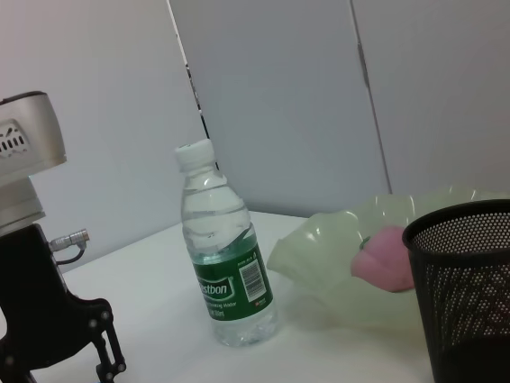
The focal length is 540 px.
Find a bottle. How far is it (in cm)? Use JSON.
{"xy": [220, 238], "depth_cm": 44.5}
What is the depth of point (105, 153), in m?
0.891
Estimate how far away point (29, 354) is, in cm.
35.9
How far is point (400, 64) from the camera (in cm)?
56.8
